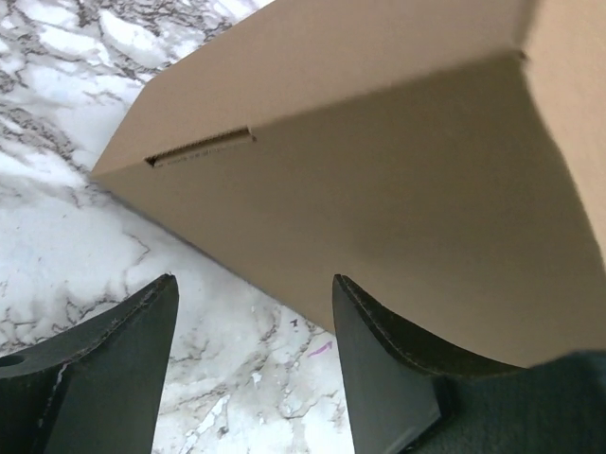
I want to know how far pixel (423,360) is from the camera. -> About 7 centimeters
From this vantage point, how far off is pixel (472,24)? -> About 8 centimeters
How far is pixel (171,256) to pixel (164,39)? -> About 13 centimeters
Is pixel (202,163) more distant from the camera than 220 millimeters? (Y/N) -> N
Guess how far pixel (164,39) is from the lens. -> About 24 centimeters
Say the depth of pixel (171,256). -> About 23 centimeters
